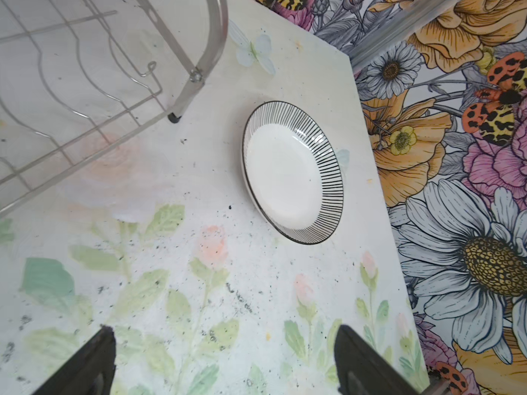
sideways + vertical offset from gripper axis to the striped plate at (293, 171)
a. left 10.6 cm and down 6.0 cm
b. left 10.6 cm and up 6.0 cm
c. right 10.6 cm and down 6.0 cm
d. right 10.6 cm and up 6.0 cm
c.
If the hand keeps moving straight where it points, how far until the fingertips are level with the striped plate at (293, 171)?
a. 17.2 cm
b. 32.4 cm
b.
